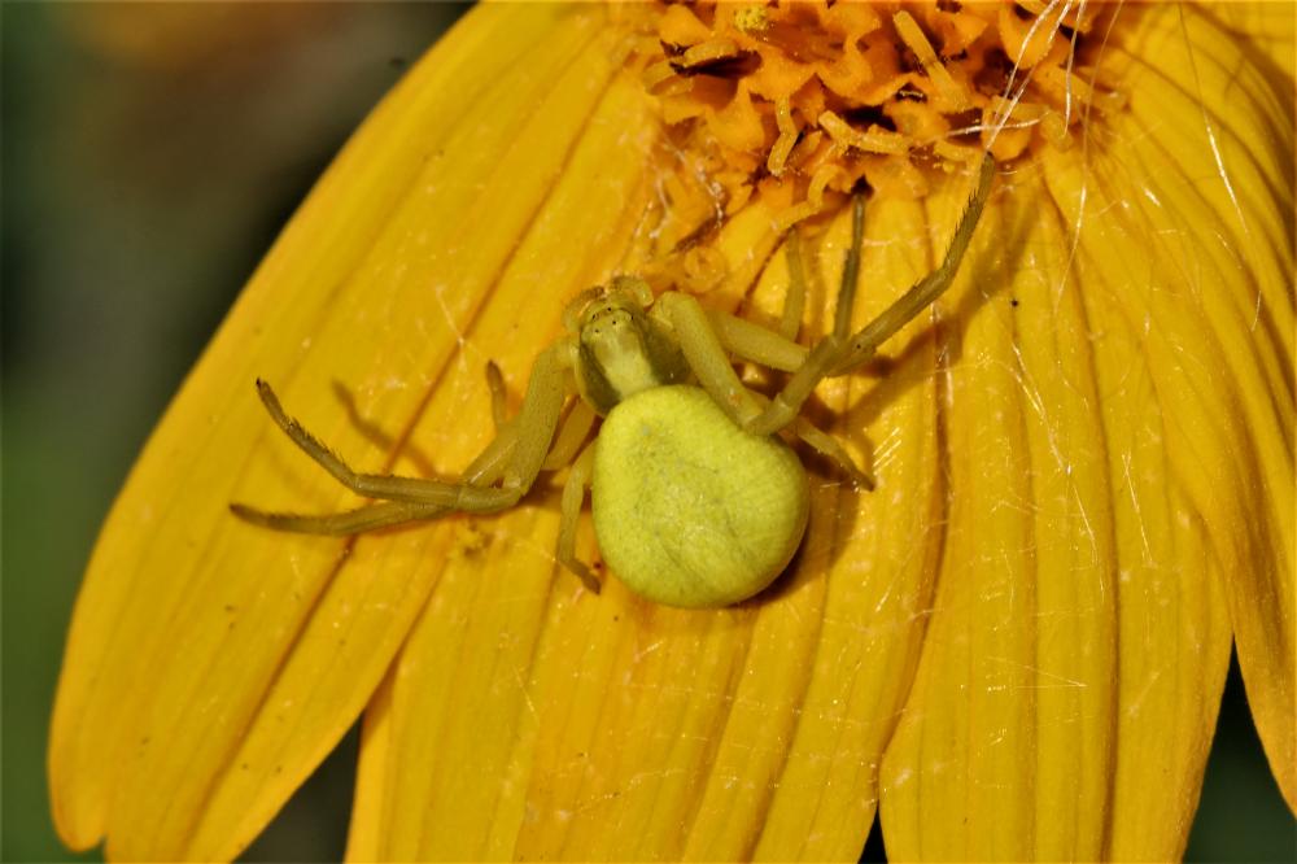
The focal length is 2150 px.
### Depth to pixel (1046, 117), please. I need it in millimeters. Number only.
57

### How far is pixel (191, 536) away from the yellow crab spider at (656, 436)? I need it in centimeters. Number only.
1.5

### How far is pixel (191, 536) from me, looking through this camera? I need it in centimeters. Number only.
6.3

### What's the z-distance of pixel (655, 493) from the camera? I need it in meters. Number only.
0.056

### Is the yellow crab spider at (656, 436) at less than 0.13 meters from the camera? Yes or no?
Yes

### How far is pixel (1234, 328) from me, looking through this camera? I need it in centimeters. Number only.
5.5

